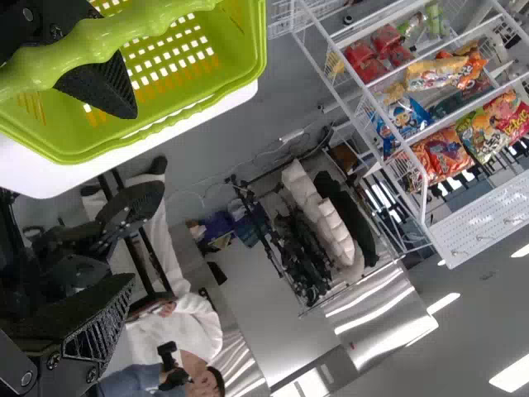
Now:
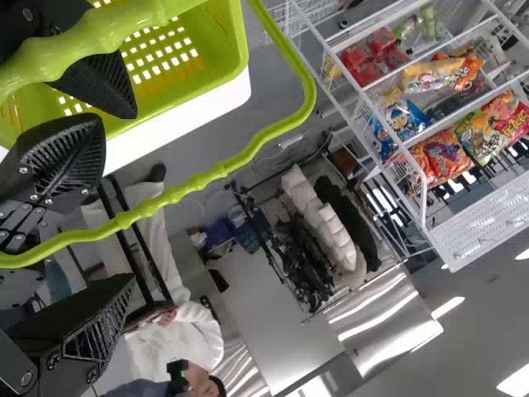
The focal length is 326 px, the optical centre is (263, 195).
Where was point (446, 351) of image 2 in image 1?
[441, 345]
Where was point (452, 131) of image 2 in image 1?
[454, 129]
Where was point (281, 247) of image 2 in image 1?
[280, 241]
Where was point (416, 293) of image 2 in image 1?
[412, 288]
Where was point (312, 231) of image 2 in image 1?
[312, 226]
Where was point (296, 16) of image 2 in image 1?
[301, 11]
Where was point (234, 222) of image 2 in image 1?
[233, 215]
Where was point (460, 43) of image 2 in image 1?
[464, 41]
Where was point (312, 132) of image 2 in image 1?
[313, 127]
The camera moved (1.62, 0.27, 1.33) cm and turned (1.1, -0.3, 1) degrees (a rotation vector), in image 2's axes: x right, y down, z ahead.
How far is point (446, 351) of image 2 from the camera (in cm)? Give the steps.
Match in image 1: (441, 345)
Lens distortion: small
Corrected for the turn = (441, 345) rotated by (-1.1, 0.3, -1) degrees = (448, 350)
Shift in x = 448 - 446 = 2 px, too small to triangulate
Estimated depth ≈ 372.7 cm
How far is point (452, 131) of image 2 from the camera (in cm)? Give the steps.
Match in image 1: (454, 129)
Lens distortion: small
Corrected for the turn = (454, 129) rotated by (-1.1, 0.3, -1) degrees = (454, 132)
Shift in x = 454 - 452 = 2 px, too small to triangulate
Estimated depth ≈ 142.9 cm
